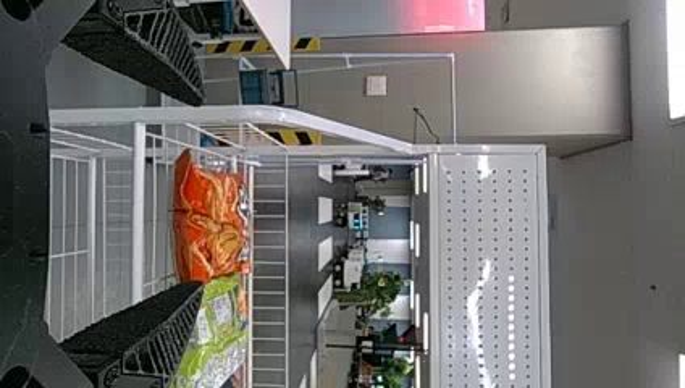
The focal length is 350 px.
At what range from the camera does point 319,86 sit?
2280 millimetres

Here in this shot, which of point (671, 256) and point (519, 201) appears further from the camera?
point (671, 256)

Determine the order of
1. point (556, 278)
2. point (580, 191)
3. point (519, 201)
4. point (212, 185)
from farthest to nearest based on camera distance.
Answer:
point (556, 278) > point (580, 191) > point (519, 201) > point (212, 185)

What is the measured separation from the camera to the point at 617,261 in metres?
2.20

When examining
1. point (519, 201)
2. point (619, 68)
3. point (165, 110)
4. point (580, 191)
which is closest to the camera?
point (165, 110)

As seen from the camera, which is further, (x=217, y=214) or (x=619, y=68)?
(x=619, y=68)

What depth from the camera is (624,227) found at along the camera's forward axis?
2133mm

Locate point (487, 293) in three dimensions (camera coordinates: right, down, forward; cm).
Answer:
(24.3, 17.0, 58.5)

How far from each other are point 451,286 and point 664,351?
209.2 centimetres

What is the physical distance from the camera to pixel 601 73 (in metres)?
2.09

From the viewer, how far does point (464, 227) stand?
58.6 centimetres

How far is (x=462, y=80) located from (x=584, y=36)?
0.77m

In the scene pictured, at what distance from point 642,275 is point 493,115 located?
1.25 m

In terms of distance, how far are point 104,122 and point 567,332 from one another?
3383 mm

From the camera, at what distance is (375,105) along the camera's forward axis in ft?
7.34

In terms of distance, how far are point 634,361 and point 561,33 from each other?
79.79 inches

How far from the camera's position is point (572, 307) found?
2.70 m

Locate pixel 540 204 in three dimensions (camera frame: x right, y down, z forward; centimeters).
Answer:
(33.3, 2.0, 58.5)

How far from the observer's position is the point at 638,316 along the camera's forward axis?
202.7cm

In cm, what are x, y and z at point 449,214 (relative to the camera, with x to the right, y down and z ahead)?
(18.0, 3.6, 58.7)

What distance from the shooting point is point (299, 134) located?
2.31 meters

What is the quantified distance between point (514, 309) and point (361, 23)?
2.16m
